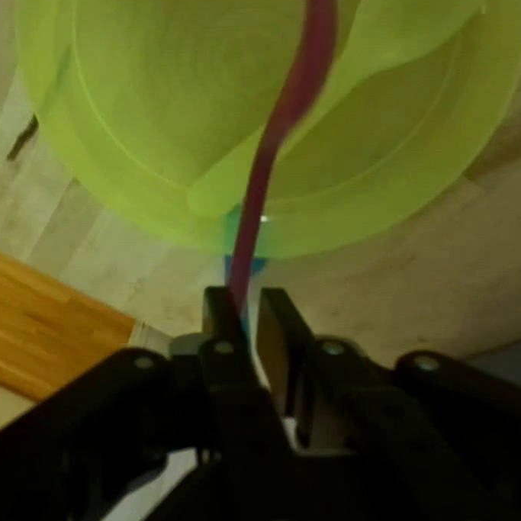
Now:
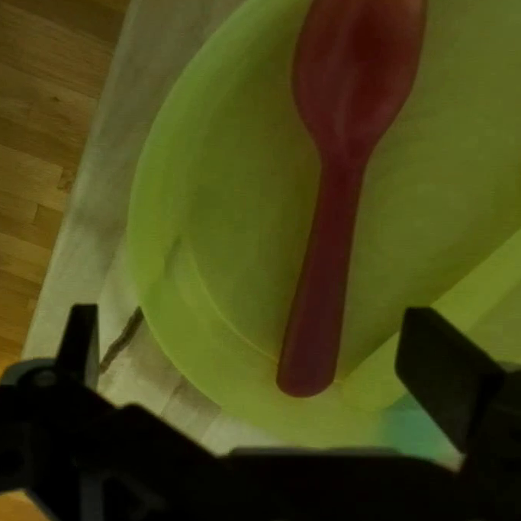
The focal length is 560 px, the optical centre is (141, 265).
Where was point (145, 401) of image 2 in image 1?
[46, 190]
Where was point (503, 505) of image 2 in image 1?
on the gripper
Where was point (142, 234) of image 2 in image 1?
[36, 35]
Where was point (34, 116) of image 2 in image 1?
out of view
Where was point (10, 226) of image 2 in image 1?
hidden
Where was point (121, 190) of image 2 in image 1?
out of view
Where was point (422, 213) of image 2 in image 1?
[251, 55]
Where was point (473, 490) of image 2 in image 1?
on the gripper
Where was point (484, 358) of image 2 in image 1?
on the gripper
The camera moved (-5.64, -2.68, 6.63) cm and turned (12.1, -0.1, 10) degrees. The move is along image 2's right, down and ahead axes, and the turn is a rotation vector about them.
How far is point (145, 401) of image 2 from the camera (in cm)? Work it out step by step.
In image 1: (46, 190)
Lens distortion: small
With the camera's turn undone = (46, 190) rotated by (-12.1, 0.1, -10) degrees = (46, 326)
Shift in x = 46 - 145 = -99 px
Pixels from centre = 46 - 141 = -95 px
Depth = (focal length * move right - pixels from centre * move ahead) / shift = (560 * (-5.64) - (-95) * 6.63) / (-99) = (-3158.4 - (-629.85)) / (-99) = -2528.55 / (-99) = 25.5 cm
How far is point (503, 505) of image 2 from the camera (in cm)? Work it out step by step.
In image 1: it moves with the camera, so can't triangulate
Estimated depth ≈ 7.4 cm
